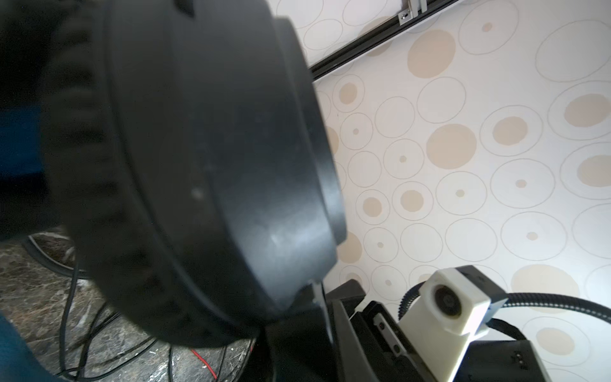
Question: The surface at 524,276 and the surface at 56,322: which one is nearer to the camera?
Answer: surface at 56,322

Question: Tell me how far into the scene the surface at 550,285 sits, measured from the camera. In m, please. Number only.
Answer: 0.475

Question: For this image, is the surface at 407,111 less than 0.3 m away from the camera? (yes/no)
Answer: No

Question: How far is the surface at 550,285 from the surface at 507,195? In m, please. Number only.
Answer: 0.203

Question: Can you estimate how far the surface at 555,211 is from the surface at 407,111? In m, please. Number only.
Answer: 0.373

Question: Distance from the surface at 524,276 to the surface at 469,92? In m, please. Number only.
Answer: 0.422

